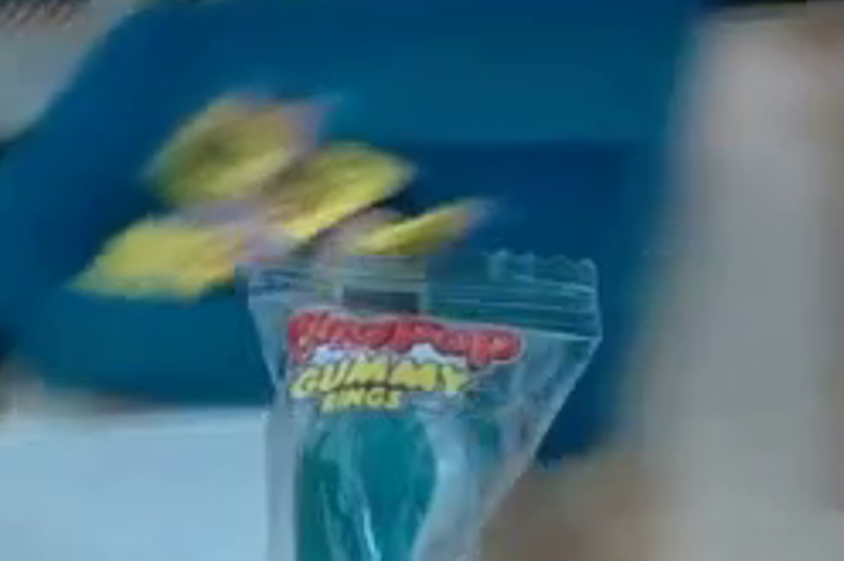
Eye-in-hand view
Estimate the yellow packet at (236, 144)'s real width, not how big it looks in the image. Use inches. 2.7 in
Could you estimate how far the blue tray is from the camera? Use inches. 17.9 in
